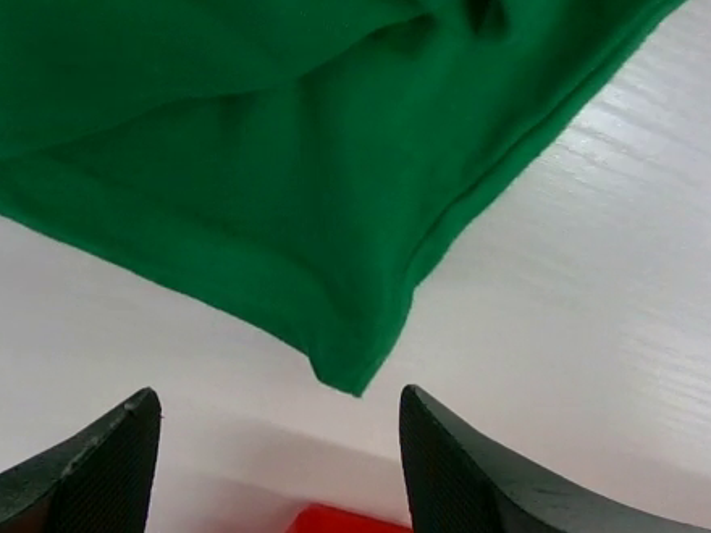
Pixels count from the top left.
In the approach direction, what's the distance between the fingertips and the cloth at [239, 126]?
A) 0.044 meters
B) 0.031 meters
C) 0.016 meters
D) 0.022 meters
A) 0.044 meters
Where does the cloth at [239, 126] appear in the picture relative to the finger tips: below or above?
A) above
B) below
A) above
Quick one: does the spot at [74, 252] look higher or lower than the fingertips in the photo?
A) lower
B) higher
B) higher
